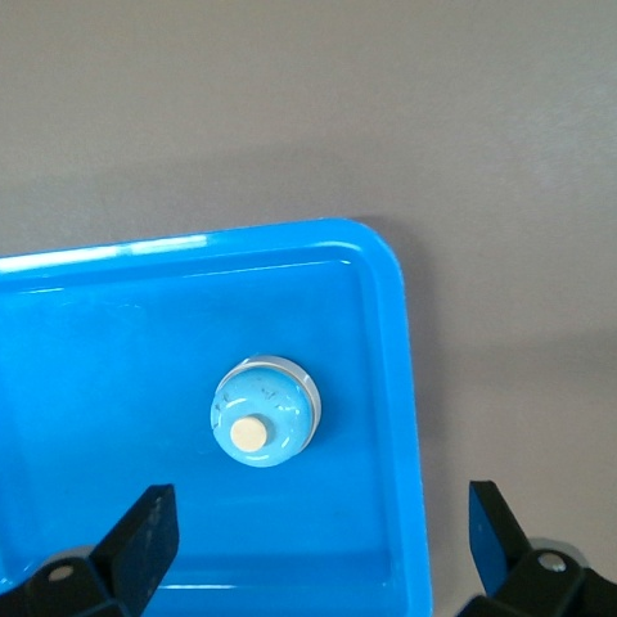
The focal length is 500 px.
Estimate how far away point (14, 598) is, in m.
0.102
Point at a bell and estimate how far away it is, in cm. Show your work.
Pixel: (265, 410)
Opposite edges: (225, 451), (305, 371)
Size in the image = sqrt((305 - 225)^2 + (451 - 371)^2) = 113 px
Real size ≈ 6.3 cm
Distance from the camera = focal length * real size / size in the image = 500 * 6.3 / 113 = 27.9 cm
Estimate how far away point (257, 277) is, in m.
0.295
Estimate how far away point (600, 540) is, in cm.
30.3
